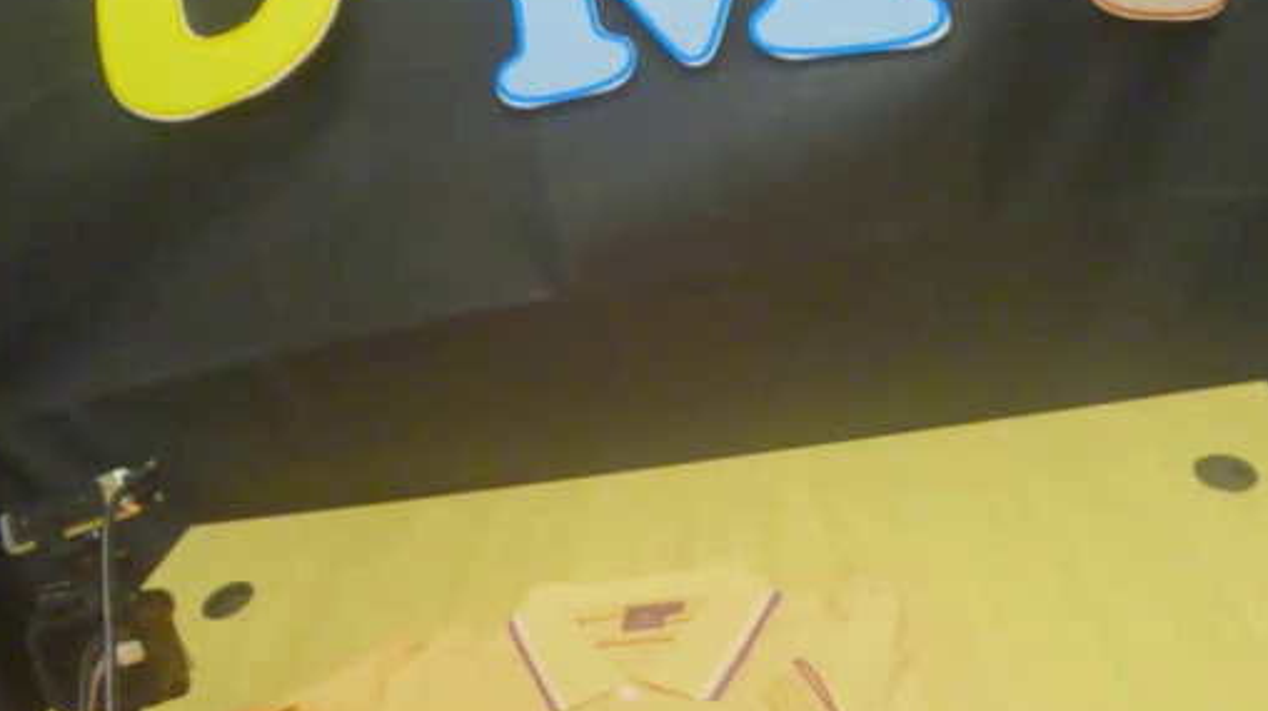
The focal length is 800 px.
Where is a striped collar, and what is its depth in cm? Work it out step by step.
Pixel: (580, 624)
Opposite edges: (519, 653), (760, 629)
Size in the image = √((760 − 519)² + (653 − 629)²) = 242 px
True size ≈ 15.2 cm
Distance = focal length × true size / size in the image = 800 × 15.2 / 242 = 50.2 cm
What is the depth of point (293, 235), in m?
0.598
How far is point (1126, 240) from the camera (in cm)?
61.5
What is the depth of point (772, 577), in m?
0.531
